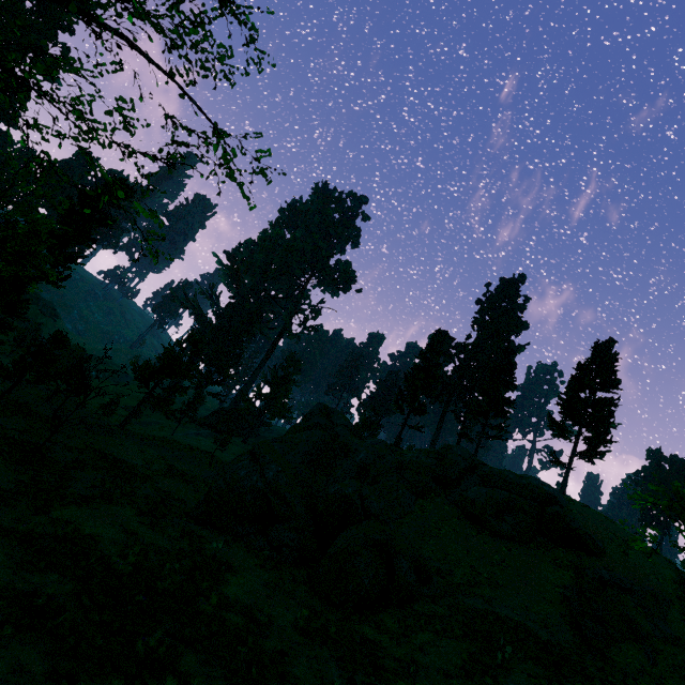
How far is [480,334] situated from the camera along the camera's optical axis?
5803cm

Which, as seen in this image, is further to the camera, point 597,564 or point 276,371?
point 276,371

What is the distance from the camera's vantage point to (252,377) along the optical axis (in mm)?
65625

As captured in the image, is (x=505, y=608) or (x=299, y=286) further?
(x=299, y=286)

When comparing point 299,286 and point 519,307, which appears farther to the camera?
point 299,286

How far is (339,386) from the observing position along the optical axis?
79.1m

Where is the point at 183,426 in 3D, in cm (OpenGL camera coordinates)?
(-2538, -1342, -5469)

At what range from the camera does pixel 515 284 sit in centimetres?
6275

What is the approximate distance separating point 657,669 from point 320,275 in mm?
66382

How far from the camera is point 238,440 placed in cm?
5400

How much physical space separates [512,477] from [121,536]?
24.1 m

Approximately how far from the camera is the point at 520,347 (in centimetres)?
5697

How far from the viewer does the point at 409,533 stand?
2336cm

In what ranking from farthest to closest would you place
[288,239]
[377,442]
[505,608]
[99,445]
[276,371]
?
[288,239] → [276,371] → [377,442] → [99,445] → [505,608]

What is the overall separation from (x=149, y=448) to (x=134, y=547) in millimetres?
21789

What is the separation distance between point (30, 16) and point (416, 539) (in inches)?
3640

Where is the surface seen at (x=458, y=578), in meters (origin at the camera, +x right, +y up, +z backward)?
(6.34, -12.89, -18.70)

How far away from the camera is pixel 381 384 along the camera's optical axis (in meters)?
72.3

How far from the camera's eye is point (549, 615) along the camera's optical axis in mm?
16891

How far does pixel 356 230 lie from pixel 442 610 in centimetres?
7382

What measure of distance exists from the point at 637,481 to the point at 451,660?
83.8 m

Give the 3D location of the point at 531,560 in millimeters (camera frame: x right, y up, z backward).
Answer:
(10962, -12639, -19875)

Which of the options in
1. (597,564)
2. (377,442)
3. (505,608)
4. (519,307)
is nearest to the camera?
(505,608)
